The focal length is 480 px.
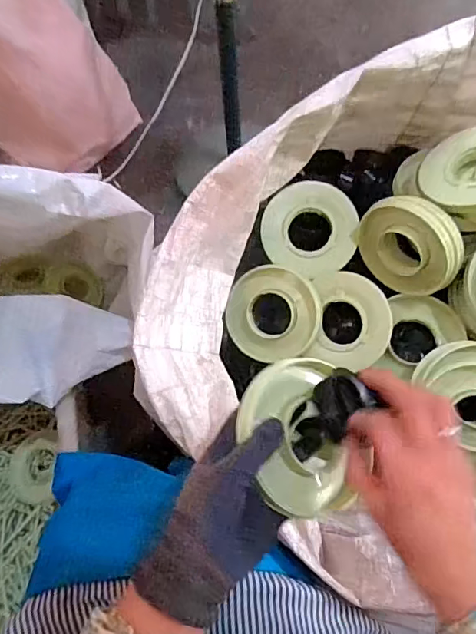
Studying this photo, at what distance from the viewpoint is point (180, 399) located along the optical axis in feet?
1.747

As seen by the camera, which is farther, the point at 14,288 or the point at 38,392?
the point at 14,288

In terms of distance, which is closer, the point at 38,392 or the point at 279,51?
the point at 38,392

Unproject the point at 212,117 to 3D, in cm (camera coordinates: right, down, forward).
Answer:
(-7.5, -58.0, 140.6)

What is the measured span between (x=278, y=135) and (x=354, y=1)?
1.492 m

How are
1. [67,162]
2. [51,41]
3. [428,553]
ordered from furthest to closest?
[67,162]
[51,41]
[428,553]

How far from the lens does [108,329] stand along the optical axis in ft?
2.228

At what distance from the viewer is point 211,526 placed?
13.41 inches

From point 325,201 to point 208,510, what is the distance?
0.450 m

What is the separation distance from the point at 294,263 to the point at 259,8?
1.453 meters

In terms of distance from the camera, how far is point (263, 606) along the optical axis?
1.392ft

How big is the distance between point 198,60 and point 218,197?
0.955 meters

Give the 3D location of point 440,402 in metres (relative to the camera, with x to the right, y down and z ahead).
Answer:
(0.144, 0.061, 0.344)

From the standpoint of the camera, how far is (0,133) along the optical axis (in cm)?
119.3

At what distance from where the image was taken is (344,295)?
2.082 feet

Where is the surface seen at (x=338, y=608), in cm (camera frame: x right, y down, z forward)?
(9.1, 26.2, 43.4)

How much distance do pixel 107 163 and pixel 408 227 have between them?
98.2cm

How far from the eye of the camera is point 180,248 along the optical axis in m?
0.566

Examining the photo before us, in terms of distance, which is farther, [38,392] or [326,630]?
[38,392]

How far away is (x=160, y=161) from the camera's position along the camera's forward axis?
54.09 inches

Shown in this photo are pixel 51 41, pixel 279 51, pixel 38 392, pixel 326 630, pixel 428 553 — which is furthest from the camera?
pixel 279 51

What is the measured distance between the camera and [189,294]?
608 mm

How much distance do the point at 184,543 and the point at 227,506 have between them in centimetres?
3.8
